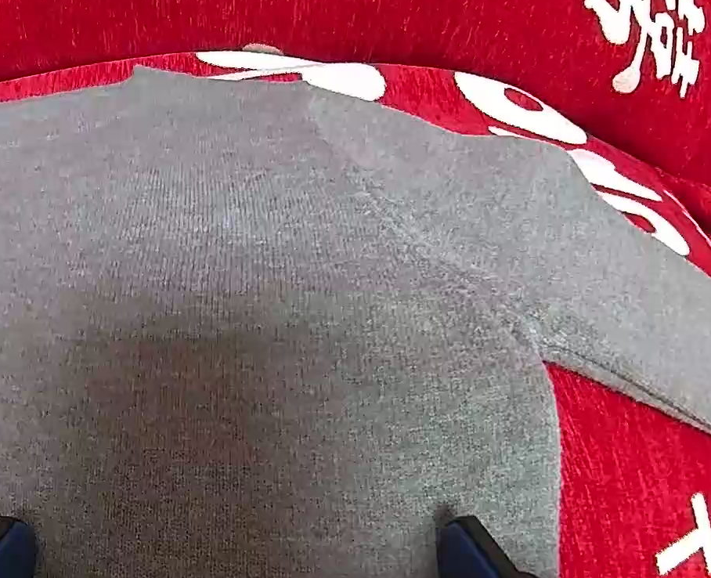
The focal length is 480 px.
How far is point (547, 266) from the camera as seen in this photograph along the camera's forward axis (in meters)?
0.183

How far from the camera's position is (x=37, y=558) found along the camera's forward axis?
0.255ft

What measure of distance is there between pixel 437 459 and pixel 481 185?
137mm

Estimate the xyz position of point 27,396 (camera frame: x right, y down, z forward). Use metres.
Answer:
(-0.085, 0.026, 0.103)

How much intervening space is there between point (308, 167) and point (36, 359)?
5.00 inches

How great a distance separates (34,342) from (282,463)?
7.9 cm

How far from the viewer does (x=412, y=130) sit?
0.237m

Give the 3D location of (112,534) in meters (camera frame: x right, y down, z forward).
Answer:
(-0.053, 0.054, 0.087)

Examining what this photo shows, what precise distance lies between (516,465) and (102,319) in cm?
12.3

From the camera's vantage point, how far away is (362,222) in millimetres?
175

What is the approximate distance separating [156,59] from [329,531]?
0.322 meters

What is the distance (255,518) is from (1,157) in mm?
209

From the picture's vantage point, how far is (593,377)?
0.153 m

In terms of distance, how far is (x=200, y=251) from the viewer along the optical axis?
149 millimetres

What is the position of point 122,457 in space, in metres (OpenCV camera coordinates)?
(-0.054, 0.039, 0.099)

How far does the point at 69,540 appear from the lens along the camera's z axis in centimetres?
8.3

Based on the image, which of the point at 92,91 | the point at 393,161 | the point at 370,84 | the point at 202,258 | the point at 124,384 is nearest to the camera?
the point at 124,384

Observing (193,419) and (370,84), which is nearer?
(193,419)

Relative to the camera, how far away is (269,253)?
6.07 inches

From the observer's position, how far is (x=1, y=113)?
22.6cm

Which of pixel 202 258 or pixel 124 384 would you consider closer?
pixel 124 384

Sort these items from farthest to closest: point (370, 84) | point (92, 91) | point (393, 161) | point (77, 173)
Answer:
point (370, 84), point (92, 91), point (393, 161), point (77, 173)

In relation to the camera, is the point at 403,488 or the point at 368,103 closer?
the point at 403,488
